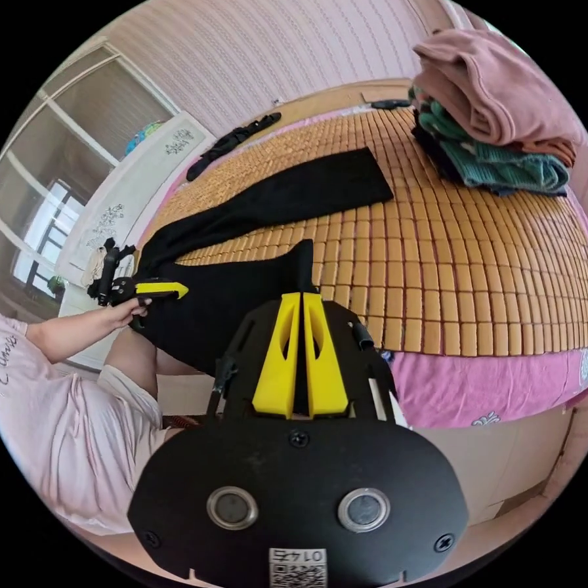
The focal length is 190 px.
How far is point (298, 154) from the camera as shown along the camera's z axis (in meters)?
0.467

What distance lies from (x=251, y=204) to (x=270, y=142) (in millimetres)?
488

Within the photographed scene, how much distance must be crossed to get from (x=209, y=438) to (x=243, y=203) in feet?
1.604

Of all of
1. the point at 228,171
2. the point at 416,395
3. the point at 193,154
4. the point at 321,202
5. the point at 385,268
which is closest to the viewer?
the point at 416,395

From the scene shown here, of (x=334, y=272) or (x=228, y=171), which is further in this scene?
(x=228, y=171)

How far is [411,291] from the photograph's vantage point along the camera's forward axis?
0.201m

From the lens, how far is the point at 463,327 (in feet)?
0.509

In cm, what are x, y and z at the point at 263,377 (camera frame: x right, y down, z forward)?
(-1.2, 3.3, 6.8)

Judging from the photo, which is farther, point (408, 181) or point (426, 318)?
point (408, 181)

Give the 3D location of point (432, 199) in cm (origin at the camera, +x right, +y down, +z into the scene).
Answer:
(22.6, -15.5, 22.8)

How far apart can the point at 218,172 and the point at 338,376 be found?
0.984 metres

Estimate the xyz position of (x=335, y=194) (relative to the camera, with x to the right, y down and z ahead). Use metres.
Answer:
(0.076, -0.186, 0.314)

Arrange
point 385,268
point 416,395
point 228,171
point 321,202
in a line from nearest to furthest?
point 416,395 → point 385,268 → point 321,202 → point 228,171

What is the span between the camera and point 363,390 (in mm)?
61

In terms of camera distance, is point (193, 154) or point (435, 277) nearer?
point (435, 277)

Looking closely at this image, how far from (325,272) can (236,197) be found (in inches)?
15.11

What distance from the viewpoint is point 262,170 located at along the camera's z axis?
51.9 cm

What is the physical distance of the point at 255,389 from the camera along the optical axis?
0.064 meters

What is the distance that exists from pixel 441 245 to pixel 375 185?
162mm

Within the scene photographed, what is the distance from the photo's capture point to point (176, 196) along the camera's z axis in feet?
3.241

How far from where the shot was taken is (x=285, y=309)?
104 mm

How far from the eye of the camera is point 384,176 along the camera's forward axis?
0.290 m

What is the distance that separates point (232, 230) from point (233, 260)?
0.083 metres
